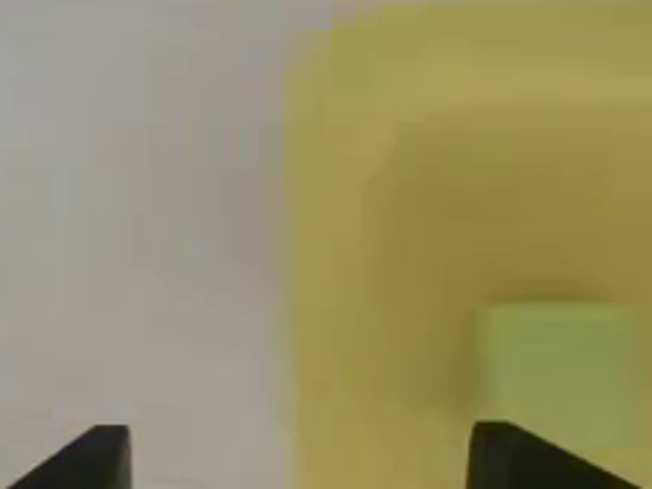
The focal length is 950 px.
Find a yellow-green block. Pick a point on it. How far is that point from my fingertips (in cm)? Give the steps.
Where the fingertips would meet: pixel (322, 480), depth ≈ 10.9 cm
Yellow-green block: pixel (551, 344), depth ≈ 19.6 cm
Ahead = object depth - fingertip depth = 19.6 - 10.9 = 8.7 cm
Right of the fingertips ≈ 5.6 cm
Down from the fingertips ≈ -1.3 cm
Total distance = √(ahead² + right² + down²) = √(8.7² + 5.6² + (-1.3)²) = 10.4 cm
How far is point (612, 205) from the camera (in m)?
0.22
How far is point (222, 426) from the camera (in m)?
0.25
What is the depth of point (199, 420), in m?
0.25
